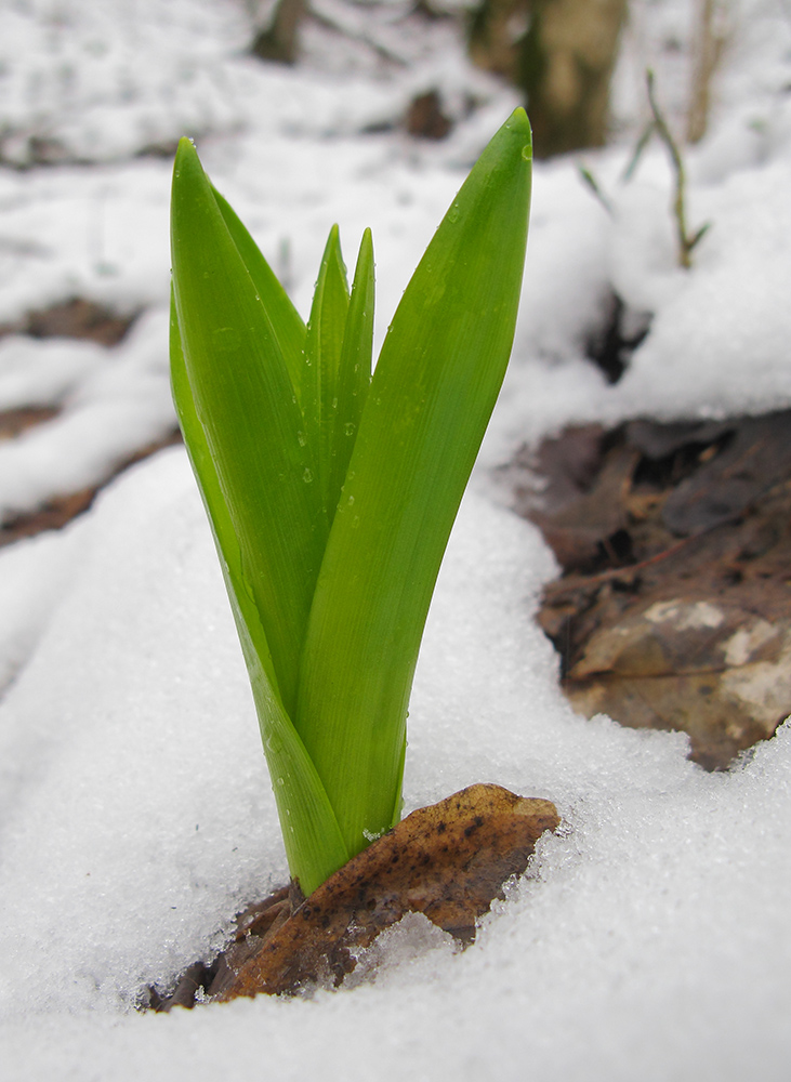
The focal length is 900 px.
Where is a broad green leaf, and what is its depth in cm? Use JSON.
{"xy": [410, 488], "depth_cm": 13.2}
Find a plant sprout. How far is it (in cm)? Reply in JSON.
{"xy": [339, 472], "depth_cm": 14.4}
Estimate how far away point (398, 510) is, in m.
0.133
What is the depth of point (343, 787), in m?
0.149
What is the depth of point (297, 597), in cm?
14.3
